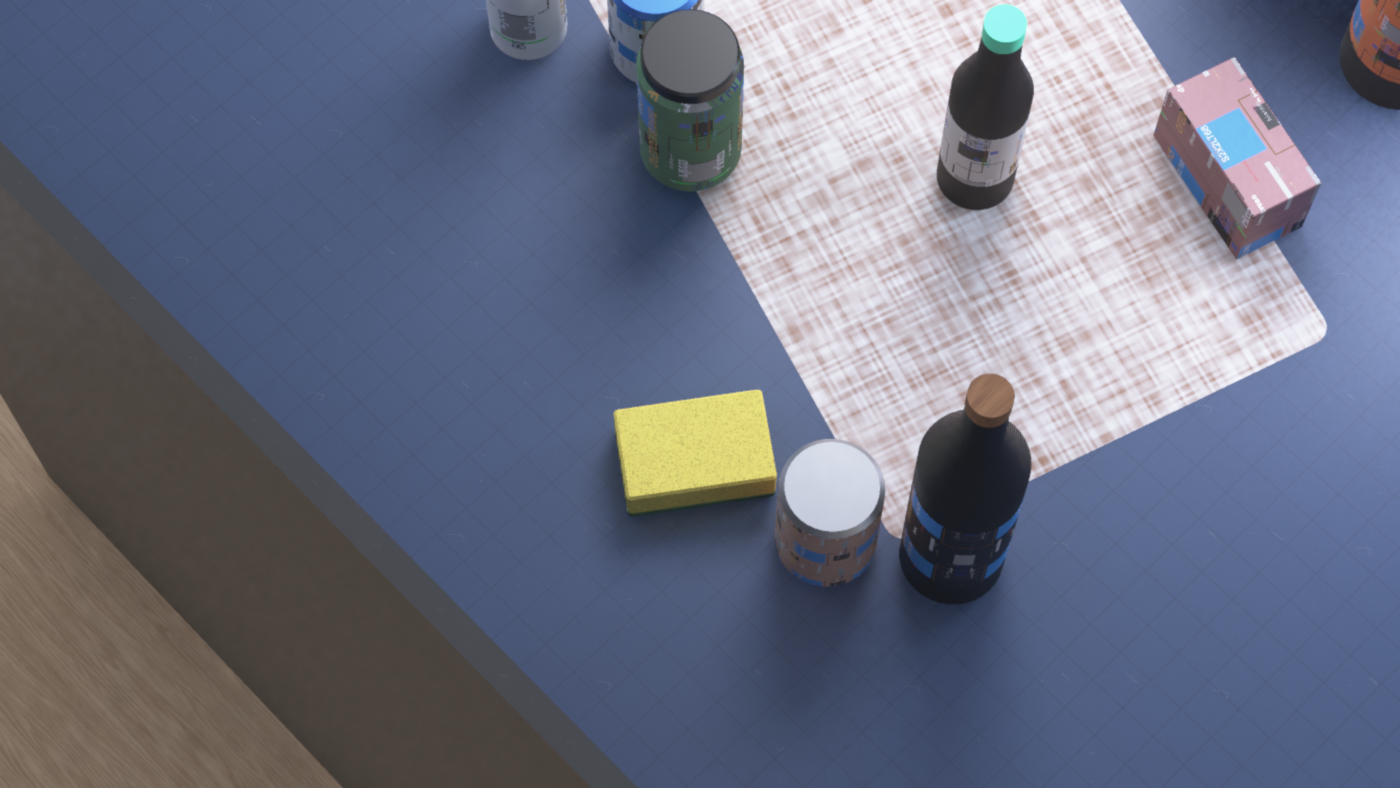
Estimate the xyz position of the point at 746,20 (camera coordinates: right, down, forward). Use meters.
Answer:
(0.036, -0.292, 2.237)

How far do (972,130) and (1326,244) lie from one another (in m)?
0.306

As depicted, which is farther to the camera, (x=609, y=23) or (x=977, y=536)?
(x=609, y=23)

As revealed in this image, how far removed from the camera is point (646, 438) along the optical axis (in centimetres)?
206.2

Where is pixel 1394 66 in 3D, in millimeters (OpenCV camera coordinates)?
(523, -247, 2152)

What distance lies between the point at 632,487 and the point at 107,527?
105.6 cm

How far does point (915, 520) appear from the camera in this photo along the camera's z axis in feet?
6.412

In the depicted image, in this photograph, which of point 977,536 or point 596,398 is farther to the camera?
point 596,398

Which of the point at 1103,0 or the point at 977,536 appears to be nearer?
the point at 977,536

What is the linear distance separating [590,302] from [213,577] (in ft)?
1.805

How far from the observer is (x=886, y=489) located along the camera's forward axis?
2087 mm

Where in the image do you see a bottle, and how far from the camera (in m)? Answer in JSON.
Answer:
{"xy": [965, 496], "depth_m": 1.870}

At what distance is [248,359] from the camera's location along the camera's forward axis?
2.126 metres

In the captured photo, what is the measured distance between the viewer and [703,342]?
6.994ft

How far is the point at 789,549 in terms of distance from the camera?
6.620ft

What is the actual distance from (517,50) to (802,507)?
1.555 ft

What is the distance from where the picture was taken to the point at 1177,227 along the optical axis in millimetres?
2168

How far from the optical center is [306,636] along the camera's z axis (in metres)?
2.286

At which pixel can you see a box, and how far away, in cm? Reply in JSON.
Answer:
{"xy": [1236, 158], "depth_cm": 210.7}
